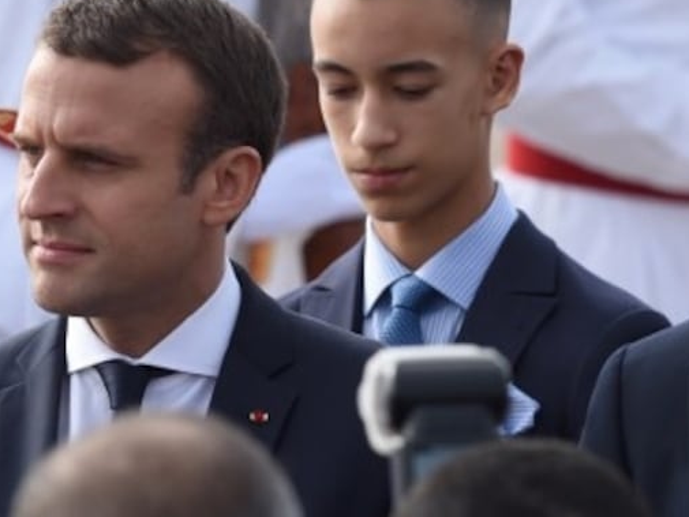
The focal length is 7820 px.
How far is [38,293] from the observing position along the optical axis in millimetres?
9536

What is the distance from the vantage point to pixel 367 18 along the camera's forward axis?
37.5ft

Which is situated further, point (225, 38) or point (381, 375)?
point (225, 38)

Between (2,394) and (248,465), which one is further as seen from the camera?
(2,394)

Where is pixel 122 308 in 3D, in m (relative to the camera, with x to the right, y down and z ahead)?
(-0.27, 0.06, 9.54)

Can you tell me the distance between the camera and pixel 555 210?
1636cm

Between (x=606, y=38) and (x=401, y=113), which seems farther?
(x=606, y=38)

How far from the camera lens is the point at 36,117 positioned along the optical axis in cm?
971

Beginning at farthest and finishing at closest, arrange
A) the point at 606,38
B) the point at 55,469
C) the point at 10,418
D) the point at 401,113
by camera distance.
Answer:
the point at 606,38 > the point at 401,113 > the point at 10,418 > the point at 55,469

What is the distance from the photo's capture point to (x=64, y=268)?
9559mm

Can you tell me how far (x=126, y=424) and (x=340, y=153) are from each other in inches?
182

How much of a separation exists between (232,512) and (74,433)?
291 cm

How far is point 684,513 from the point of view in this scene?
9.27m

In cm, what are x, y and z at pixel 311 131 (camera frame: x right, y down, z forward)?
(-7, -26, 1573)

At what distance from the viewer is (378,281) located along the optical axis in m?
11.3

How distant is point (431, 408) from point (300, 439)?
7.81ft

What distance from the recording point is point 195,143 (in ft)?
32.1

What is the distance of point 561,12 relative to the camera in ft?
51.8

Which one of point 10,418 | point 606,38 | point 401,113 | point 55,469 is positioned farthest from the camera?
point 606,38

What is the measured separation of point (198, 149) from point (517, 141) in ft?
22.3

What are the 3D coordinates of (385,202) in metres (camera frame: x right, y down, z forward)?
(0.06, -0.08, 11.30)

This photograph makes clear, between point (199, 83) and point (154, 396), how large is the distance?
49 centimetres

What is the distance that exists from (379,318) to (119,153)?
1662 millimetres
